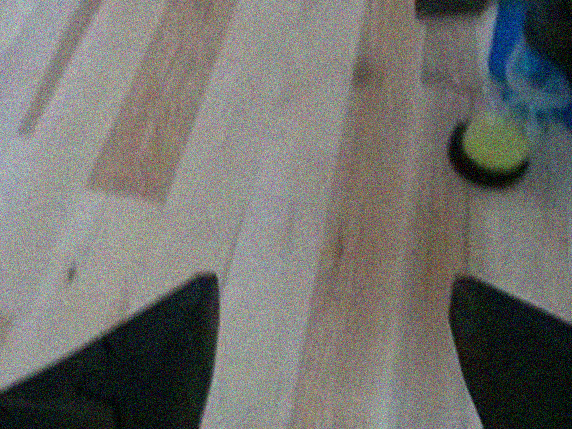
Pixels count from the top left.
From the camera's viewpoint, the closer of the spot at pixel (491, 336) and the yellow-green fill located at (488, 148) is the spot at pixel (491, 336).
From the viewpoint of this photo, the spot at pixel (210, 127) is 30.5 centimeters away.
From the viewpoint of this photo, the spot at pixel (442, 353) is 24.8 centimeters away.
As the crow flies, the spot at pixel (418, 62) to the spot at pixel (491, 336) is 27.9 centimeters.
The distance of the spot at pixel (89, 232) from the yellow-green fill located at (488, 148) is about 22.3 centimeters.
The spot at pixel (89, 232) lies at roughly 27.1 centimeters from the camera.
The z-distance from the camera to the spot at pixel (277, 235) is 27.4 centimeters.
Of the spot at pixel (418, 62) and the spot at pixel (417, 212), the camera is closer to the spot at pixel (417, 212).
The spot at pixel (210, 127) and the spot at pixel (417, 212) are 12.9 centimeters apart.
